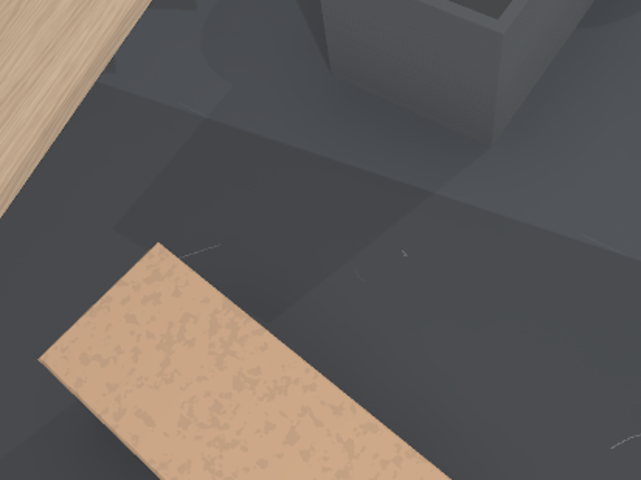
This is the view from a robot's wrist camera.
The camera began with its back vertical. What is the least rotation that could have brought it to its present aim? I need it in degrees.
about 60°
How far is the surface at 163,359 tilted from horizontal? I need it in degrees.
about 0°
